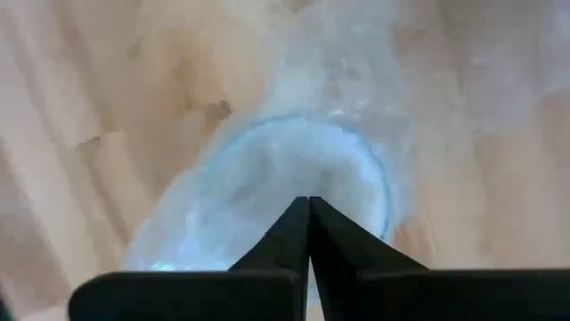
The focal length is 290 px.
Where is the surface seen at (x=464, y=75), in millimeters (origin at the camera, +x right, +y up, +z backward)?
(145, 69, -230)

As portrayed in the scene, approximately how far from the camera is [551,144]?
0.240 metres

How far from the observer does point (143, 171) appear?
0.743 feet

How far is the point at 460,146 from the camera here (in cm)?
23.7

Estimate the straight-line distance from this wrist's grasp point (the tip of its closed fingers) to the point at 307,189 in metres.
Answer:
0.129

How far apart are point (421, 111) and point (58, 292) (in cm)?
32.9

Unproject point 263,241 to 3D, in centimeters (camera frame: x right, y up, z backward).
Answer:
(-0.5, -1.9, -7.0)

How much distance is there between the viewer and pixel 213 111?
224 millimetres

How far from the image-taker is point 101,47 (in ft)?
0.702

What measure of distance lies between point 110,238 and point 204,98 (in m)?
0.135

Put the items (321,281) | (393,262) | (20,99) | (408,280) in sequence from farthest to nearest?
(20,99)
(321,281)
(393,262)
(408,280)

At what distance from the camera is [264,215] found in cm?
23.8

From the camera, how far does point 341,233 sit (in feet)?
0.246

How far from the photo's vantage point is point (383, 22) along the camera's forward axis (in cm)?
22.2

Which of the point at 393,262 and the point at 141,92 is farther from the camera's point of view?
the point at 141,92

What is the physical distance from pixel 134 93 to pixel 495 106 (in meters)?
0.286

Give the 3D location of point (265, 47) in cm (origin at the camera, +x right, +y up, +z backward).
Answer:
(-1.3, 8.7, -22.0)

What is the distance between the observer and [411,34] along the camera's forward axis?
224 mm

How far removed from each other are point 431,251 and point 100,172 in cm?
27.9

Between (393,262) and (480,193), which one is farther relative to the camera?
(480,193)

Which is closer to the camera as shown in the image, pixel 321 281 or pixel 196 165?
pixel 321 281

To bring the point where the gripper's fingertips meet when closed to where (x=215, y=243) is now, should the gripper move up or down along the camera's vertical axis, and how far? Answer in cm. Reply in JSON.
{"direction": "down", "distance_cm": 4.9}

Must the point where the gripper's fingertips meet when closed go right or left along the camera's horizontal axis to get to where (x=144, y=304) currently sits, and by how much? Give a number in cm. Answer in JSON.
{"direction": "left", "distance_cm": 2.8}

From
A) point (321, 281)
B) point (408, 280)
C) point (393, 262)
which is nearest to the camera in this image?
point (408, 280)

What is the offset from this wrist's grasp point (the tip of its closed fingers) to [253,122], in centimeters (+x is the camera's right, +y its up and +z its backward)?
(-3.4, 4.9, -11.7)

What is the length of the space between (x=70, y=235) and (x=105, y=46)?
5.92 inches

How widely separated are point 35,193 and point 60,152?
0.127 ft
